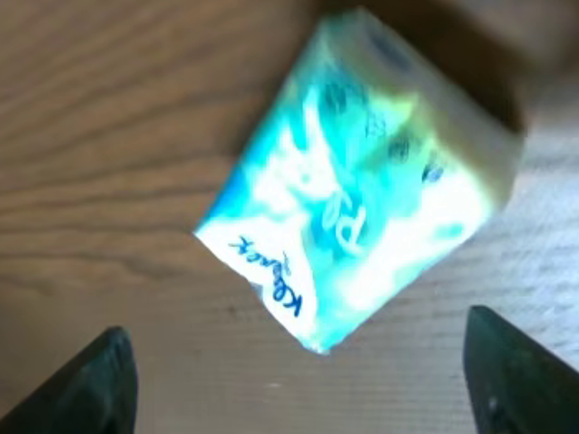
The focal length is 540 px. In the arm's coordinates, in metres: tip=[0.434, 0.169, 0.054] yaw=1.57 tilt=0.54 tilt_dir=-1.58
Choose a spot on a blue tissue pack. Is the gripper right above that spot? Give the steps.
Blue tissue pack: pixel (354, 179)
Going straight down, the gripper lands at: (352, 281)
Gap right in the picture ≈ -0.001 m
Gap up in the picture ≈ 0.024 m
Picture right, in the arm's axes = (cos(yaw), sin(yaw)) = (cos(1.57), sin(1.57)) = (0.001, 1.000)
Picture up, in the arm's axes = (-sin(yaw), cos(yaw)) = (-1.000, 0.001)
Move = gap right * picture right + gap up * picture up = -0.001 * (0.001, 1.000) + 0.024 * (-1.000, 0.001) = (-0.024, -0.001) m
New position = tip + move = (0.434, 0.169) + (-0.024, -0.001) = (0.410, 0.168) m
Length of the move = sqrt((-0.024)^2 + (-0.001)^2) = 0.024 m
Lined up (within 0.02 m)? 0.024 >= 0.02, so no
